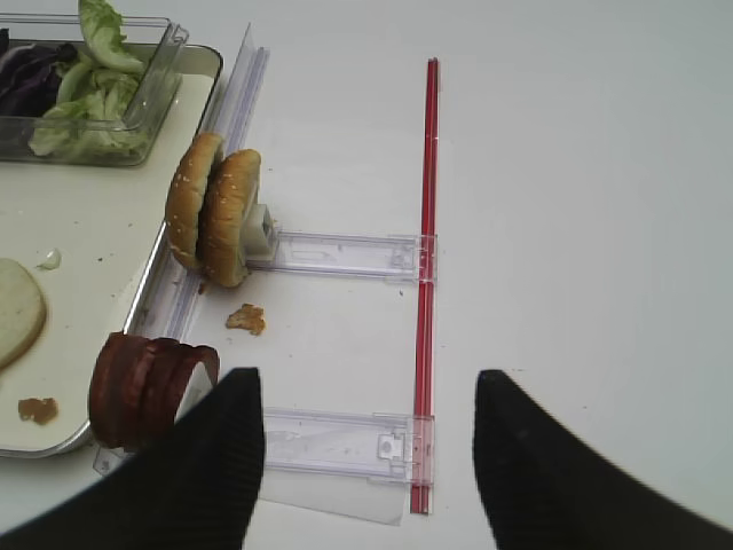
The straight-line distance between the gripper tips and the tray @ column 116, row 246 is 34.3 centimeters.
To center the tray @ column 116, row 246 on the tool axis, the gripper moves 18.1 centimeters left and 6.8 centimeters down.
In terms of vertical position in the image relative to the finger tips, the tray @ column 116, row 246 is further up.
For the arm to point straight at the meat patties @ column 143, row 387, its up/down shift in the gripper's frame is 9.3 centimeters down.
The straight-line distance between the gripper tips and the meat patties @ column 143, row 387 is 20.6 centimeters.
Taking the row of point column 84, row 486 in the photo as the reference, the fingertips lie above it.
